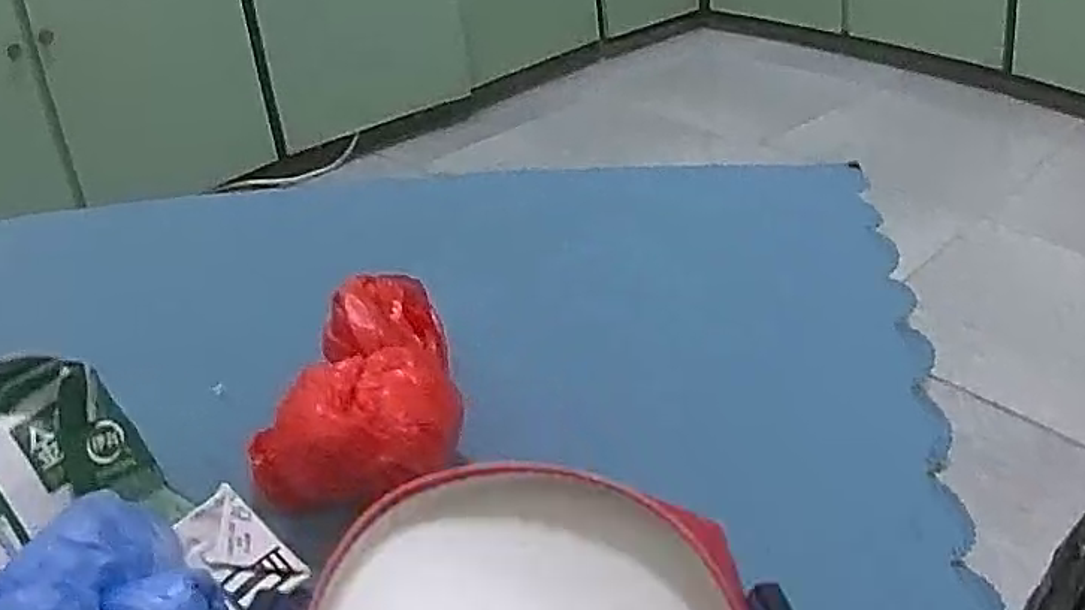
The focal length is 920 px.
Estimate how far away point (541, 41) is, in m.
2.080
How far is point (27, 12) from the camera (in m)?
1.324
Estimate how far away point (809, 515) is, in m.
0.249
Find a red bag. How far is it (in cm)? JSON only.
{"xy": [369, 420], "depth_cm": 25.4}
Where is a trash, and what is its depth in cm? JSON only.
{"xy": [96, 595], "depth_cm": 19.2}
